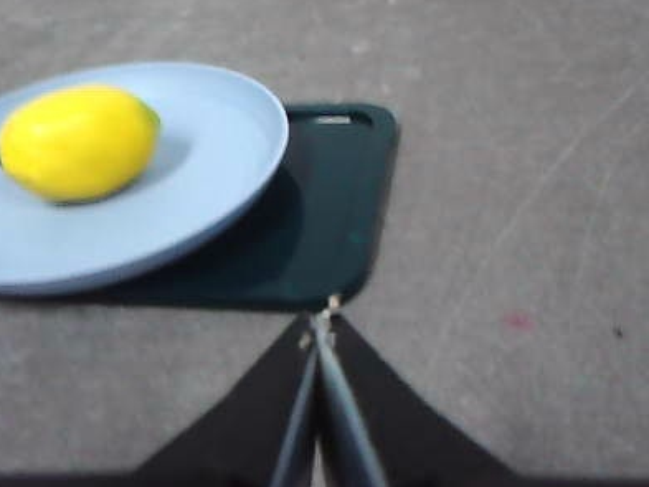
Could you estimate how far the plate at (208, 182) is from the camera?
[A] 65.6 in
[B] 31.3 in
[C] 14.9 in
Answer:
C
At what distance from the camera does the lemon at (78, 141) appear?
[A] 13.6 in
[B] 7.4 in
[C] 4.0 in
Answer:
A
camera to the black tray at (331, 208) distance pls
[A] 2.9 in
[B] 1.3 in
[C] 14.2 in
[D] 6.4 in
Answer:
C
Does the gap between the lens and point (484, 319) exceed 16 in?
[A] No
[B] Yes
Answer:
A
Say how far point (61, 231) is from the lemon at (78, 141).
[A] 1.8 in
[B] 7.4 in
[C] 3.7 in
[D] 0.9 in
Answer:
A
